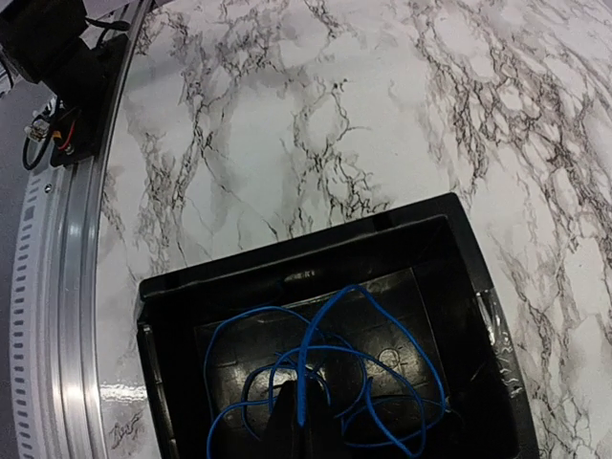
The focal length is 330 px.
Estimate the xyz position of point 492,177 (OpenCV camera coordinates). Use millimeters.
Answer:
(139, -35, 206)

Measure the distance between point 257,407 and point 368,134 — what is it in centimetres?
19.9

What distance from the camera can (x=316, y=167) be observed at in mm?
229

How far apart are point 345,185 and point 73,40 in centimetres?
29.9

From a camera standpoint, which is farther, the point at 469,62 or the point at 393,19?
the point at 393,19

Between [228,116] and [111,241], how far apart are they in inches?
5.52

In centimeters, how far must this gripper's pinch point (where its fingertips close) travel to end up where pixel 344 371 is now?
9.1

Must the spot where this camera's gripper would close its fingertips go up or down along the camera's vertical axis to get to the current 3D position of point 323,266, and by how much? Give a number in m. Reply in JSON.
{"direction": "up", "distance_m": 0.035}

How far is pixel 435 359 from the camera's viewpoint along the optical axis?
169 millimetres

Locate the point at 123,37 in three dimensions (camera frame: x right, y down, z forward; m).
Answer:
(-0.227, -0.246, 0.339)

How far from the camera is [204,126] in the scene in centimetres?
26.0

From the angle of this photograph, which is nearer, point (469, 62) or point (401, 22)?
point (469, 62)

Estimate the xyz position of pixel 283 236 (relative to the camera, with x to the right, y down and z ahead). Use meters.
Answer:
(-0.010, 0.006, 0.214)

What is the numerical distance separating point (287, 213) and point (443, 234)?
11.5cm

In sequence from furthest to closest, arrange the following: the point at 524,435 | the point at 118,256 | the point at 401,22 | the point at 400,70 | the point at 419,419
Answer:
1. the point at 401,22
2. the point at 400,70
3. the point at 118,256
4. the point at 419,419
5. the point at 524,435

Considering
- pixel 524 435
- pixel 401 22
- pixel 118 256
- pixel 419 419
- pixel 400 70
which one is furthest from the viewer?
pixel 401 22

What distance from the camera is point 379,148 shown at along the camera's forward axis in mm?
227

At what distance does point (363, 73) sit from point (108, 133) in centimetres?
24.9

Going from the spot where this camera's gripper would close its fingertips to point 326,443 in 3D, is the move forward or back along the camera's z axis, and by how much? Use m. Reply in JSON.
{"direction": "back", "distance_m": 0.033}

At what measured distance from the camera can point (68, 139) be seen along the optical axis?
264 millimetres

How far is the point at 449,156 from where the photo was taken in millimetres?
217

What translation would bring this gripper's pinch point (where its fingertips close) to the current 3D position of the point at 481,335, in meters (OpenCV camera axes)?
(0.068, -0.011, 0.014)

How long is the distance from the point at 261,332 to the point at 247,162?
0.403 feet

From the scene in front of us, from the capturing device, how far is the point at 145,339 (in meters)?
0.16

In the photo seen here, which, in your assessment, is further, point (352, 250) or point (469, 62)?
point (469, 62)

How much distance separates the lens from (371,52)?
26.6 cm

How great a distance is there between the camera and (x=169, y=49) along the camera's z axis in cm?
31.6
